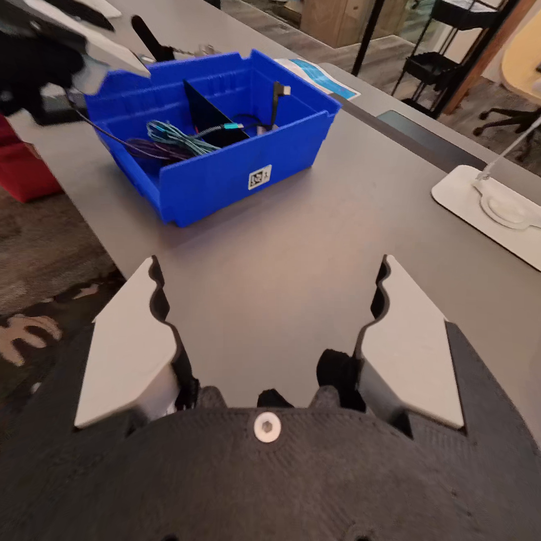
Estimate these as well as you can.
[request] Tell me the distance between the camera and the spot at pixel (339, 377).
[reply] 23.4 cm.
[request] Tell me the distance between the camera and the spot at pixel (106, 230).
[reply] 29.8 cm.
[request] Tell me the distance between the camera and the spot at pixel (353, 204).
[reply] 37.9 cm.
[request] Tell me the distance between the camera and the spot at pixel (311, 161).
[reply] 40.0 cm.
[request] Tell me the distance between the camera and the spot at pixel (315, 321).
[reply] 26.9 cm.
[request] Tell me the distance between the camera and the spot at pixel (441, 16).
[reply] 135.7 cm.
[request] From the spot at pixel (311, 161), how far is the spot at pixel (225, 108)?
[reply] 19.5 cm.
